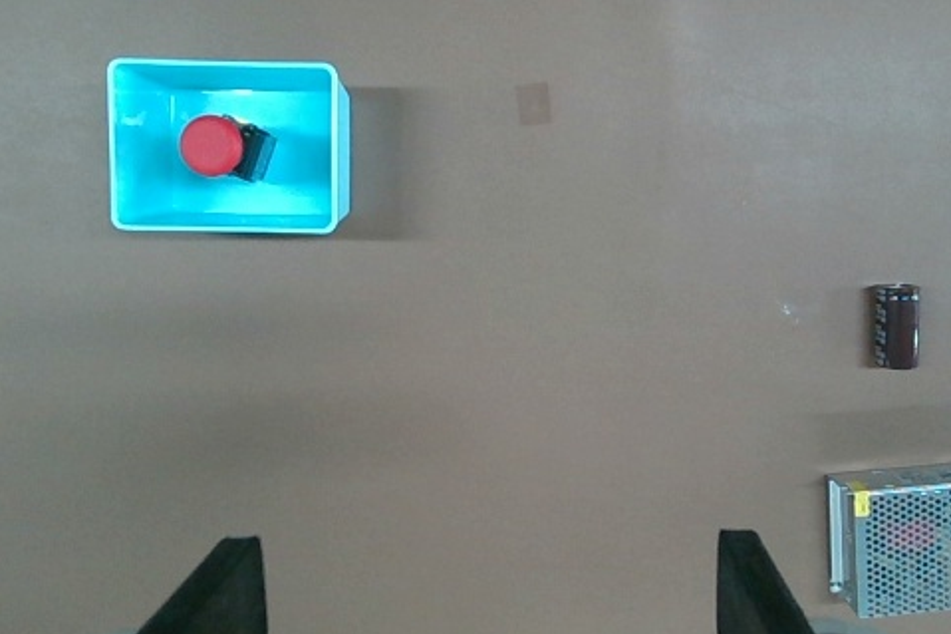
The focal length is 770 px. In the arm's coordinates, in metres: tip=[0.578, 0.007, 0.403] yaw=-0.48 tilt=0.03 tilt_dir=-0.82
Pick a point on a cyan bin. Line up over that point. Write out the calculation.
Cyan bin: at (336, 163)
Spot straight below the gripper: (517, 291)
Gap right in the image ≈ -0.114 m
Gap up in the image ≈ 0.094 m
Image right, in the arm's axes = (cos(yaw), sin(yaw)) = (cos(-0.48), sin(-0.48)) = (0.887, -0.462)
Image up, in the arm's axes = (-sin(yaw), cos(yaw)) = (0.462, 0.887)
Move = gap right · image right + gap up · image up = -0.114 · (0.887, -0.462) + 0.094 · (0.462, 0.887) = (-0.058, 0.136) m
Target = tip + move = (0.578, 0.007) + (-0.058, 0.136) = (0.520, 0.143) m
Distance to move = √((-0.058)² + 0.136²) = 0.148 m
Lined up already (within 0.02 m)? 0.148 ≥ 0.02, so no
